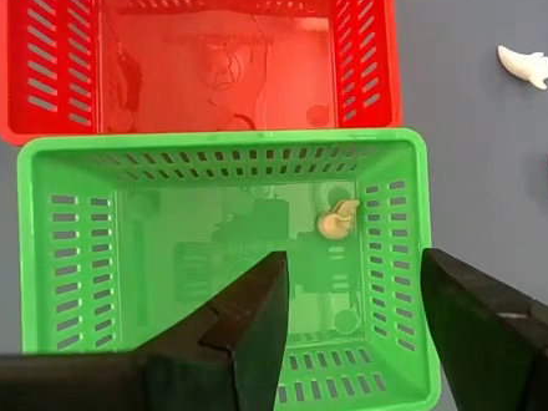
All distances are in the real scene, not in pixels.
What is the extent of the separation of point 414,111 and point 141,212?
0.509ft

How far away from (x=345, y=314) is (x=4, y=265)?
6.65 inches

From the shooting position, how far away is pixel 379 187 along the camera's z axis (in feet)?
0.617

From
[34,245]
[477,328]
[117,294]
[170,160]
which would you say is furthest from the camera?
[117,294]

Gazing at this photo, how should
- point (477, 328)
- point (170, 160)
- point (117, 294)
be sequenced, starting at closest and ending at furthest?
point (477, 328) → point (170, 160) → point (117, 294)

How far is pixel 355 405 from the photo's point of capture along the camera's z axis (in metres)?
0.156

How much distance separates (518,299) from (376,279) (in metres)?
0.127

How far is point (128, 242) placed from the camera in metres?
0.208

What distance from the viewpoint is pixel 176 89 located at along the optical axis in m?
0.215

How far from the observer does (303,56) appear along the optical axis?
8.61 inches

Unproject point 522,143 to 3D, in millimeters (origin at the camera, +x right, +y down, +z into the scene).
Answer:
(145, -36, 222)

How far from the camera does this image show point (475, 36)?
0.225 meters

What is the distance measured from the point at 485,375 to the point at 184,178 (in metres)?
0.160

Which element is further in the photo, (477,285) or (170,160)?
(170,160)

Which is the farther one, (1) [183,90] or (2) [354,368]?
(1) [183,90]

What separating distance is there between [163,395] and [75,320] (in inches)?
6.14

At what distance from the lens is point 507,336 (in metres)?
0.062

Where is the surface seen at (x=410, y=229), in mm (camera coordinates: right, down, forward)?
(57, 10, 165)

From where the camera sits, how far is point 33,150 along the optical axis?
0.153 meters

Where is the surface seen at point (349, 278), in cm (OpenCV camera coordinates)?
(4.0, 3.8, 21.0)

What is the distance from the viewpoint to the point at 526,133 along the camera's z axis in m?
0.222

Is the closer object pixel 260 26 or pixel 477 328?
pixel 477 328

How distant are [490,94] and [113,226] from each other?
0.216m
